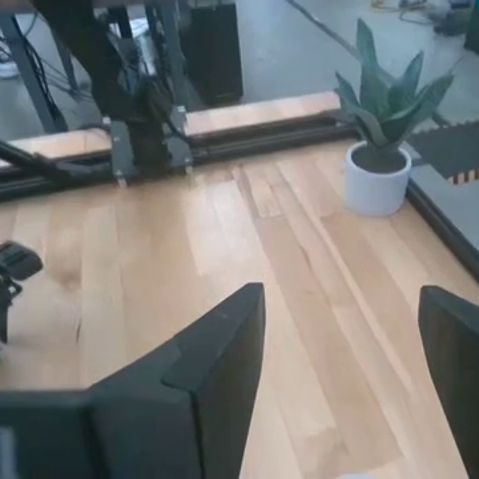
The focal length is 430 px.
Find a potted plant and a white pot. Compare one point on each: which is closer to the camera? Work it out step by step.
Potted plant: pixel (389, 108), depth ≈ 55.7 cm
White pot: pixel (374, 188), depth ≈ 62.0 cm
Compare the depths: 55.7 < 62.0
Closer: potted plant
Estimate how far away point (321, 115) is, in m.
0.85
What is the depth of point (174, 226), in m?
0.63
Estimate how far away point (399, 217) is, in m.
0.65
